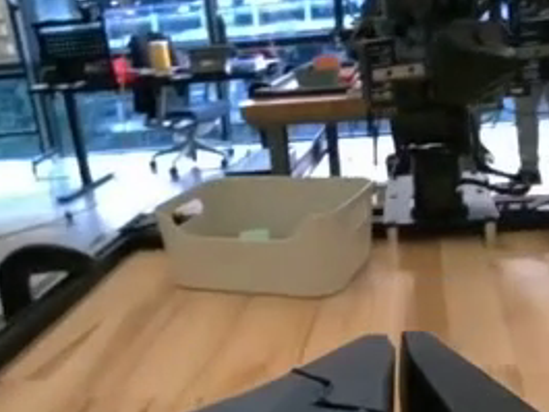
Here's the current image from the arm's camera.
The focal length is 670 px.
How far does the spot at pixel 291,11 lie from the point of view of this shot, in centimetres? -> 438.0 centimetres.
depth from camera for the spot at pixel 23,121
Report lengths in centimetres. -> 498.9 centimetres.
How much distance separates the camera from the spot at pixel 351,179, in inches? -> 27.5 inches.
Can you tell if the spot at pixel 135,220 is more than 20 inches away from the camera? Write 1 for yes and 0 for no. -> 1
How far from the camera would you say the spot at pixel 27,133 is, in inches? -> 197.5 inches.
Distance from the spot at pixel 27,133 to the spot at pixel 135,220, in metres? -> 4.487 metres.
